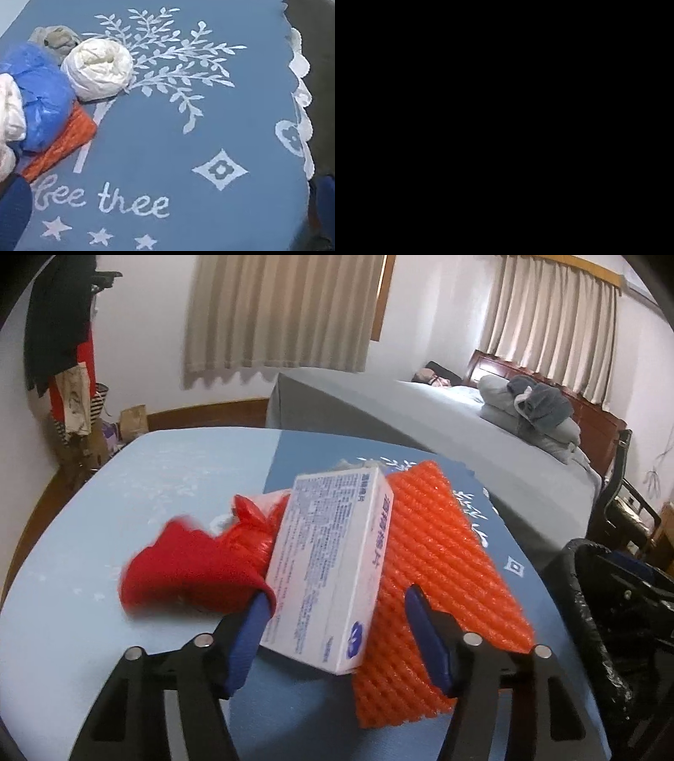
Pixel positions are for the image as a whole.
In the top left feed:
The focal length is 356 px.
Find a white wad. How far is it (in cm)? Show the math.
Pixel: (99, 63)
Edge pixels: (84, 40), (115, 95)
Size in the image = √((115 - 84)² + (95 - 40)²) = 63 px
True size ≈ 4.9 cm
Depth = focal length · true size / size in the image = 356 · 4.9 / 63 = 27.7 cm
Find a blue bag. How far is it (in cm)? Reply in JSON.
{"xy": [41, 90], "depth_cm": 23.0}
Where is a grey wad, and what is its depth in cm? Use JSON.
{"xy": [55, 37], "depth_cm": 29.5}
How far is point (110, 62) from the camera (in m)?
0.278
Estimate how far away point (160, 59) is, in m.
0.321
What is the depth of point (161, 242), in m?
0.185
